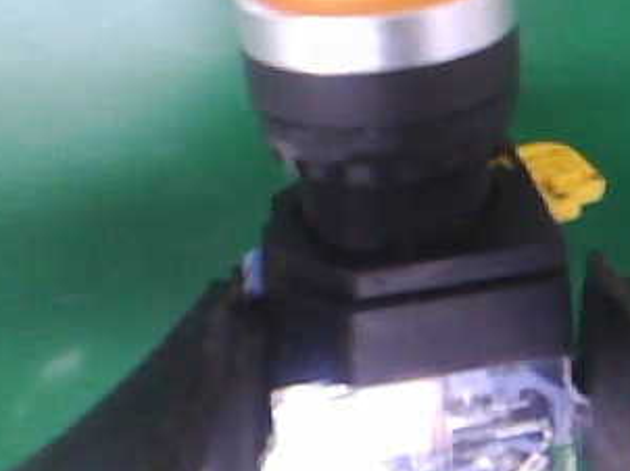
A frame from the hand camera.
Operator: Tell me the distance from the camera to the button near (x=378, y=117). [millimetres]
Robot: 104 mm
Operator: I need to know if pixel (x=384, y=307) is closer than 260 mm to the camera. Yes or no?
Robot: Yes
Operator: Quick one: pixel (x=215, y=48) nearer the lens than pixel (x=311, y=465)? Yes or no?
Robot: No
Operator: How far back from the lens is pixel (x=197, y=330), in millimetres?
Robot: 108 mm
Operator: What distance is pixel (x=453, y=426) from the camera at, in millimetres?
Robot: 123 mm
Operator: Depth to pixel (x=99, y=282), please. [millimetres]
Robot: 175 mm
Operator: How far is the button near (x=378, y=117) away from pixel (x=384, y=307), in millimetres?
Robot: 21 mm
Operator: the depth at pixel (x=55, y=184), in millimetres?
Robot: 168 mm
